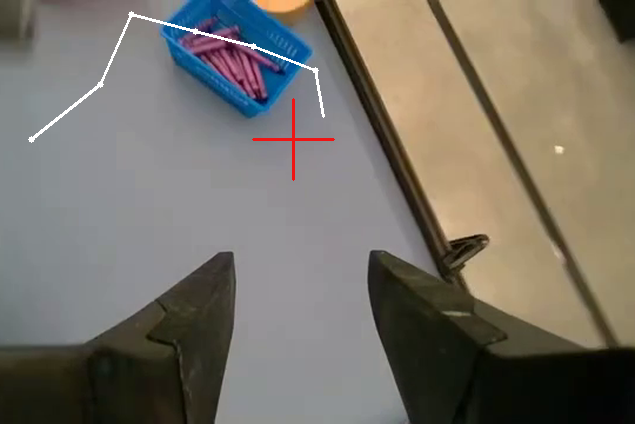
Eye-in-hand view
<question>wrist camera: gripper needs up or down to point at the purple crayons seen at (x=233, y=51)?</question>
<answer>Up.</answer>
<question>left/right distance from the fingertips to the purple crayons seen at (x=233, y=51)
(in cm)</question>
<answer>Left: 5.5 cm.</answer>
